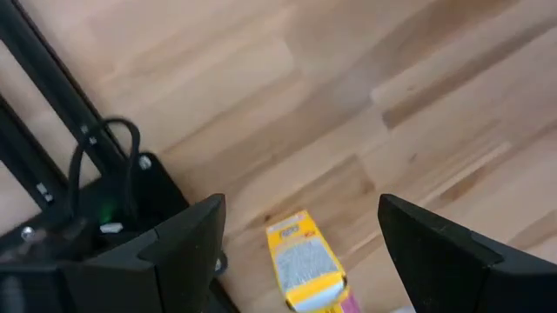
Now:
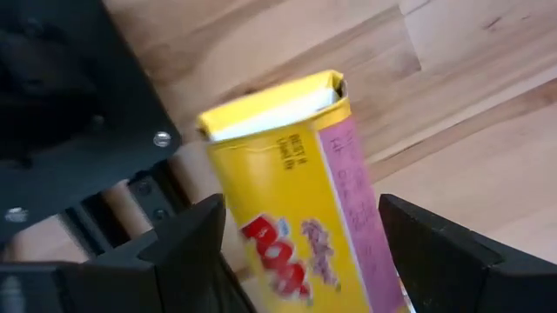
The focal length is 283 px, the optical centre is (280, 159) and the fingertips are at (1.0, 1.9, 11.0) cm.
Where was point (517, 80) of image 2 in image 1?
[432, 189]
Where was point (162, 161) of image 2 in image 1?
[214, 278]
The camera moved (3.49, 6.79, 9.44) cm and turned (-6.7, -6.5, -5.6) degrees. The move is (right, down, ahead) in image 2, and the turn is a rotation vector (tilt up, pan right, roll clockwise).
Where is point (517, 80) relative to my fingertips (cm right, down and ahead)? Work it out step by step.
Match in image 1: (432, 189)
Lens distortion: small
Corrected for the turn = (432, 189) rotated by (6.7, 6.5, 5.6) degrees = (472, 174)
Disparity in y = 174 − 80 = 94 px
Pixels from centre = 174 − 159 = 15 px
Depth = (focal length × move down − pixels from centre × move ahead) ÷ disparity = (283 × 6.79 − 15 × 9.44) ÷ 94 = (1921.57 − 141.6) ÷ 94 = 1779.97 ÷ 94 = 18.9 cm
Right of the camera ≈ 16.1 cm
Down from the camera ≈ -5.4 cm
From the fingertips = (right, down, depth) − fingertips = (16.1, -5.4, 18.9) − (1.0, 1.9, 11.0) = (15.1, -7.3, 7.9) cm
Would closing now pinch that exact spot? no
